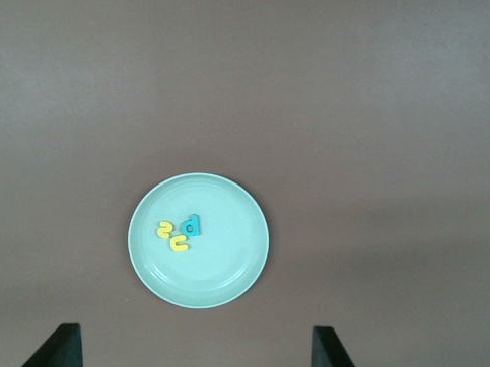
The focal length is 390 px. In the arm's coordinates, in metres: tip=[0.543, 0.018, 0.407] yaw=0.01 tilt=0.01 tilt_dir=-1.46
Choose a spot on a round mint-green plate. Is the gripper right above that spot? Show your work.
Round mint-green plate: pixel (205, 276)
Where the gripper would land: (216, 197)
Error right in the picture ≈ -0.017 m
Error up in the picture ≈ -0.120 m
Picture right, in the arm's axes = (cos(yaw), sin(yaw)) = (cos(0.01), sin(0.01)) = (1.000, 0.010)
Picture up, in the arm's axes = (-sin(yaw), cos(yaw)) = (-0.010, 1.000)
Move = error right × picture right + error up × picture up = -0.017 × (1.000, 0.010) + (-0.120) × (-0.010, 1.000) = (-0.016, -0.120) m
Goal = tip + move = (0.543, 0.018) + (-0.016, -0.120) = (0.527, -0.102) m
Distance to move = √((-0.016)² + (-0.120)²) = 0.121 m
Lined up (within 0.02 m)? 0.121 ≥ 0.02, so no
